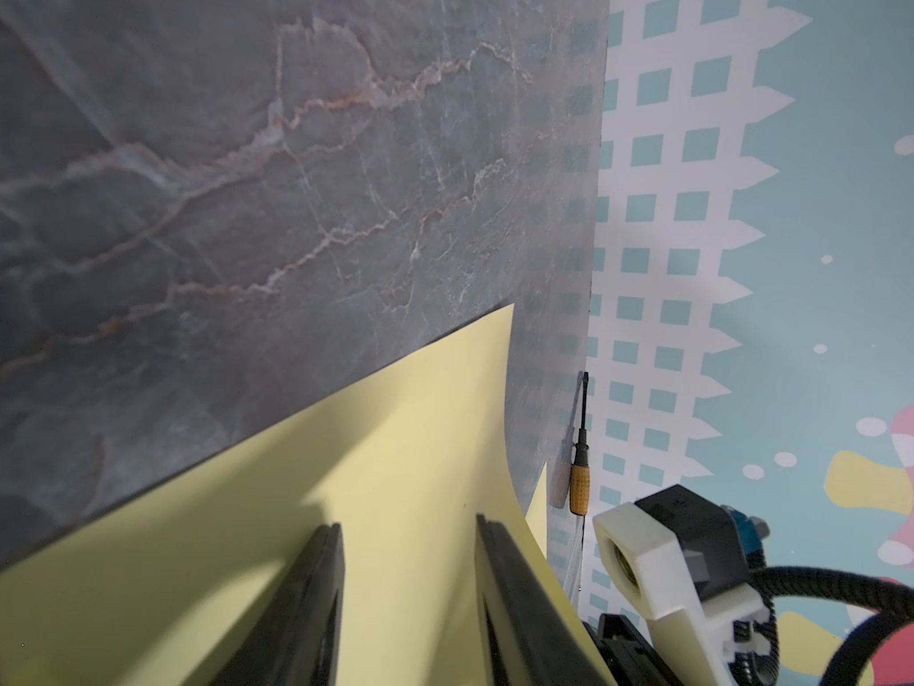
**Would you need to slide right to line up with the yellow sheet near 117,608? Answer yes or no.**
No.

